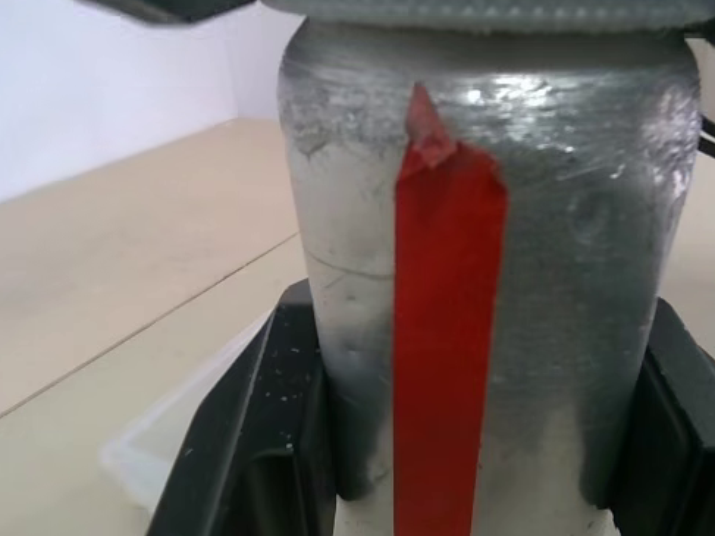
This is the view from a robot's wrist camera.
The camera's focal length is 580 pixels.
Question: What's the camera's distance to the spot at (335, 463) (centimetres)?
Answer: About 7.7 centimetres

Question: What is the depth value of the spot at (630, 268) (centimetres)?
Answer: About 5.6 centimetres

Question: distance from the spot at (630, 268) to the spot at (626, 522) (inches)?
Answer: About 1.4 inches

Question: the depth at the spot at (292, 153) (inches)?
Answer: About 2.5 inches

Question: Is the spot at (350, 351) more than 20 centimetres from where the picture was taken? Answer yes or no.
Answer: No

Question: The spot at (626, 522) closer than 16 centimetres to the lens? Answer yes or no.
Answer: Yes

